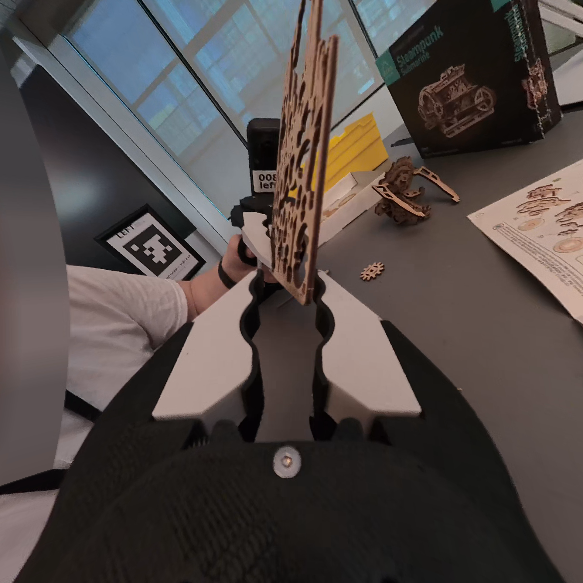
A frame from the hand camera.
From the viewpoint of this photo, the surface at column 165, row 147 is 2634 mm away.
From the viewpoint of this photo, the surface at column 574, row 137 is 235 mm away.
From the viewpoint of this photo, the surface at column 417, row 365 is 75 mm away.
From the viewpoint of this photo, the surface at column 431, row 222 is 287 mm away.
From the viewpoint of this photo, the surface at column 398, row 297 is 235 mm away.
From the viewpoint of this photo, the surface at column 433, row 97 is 329 mm away.
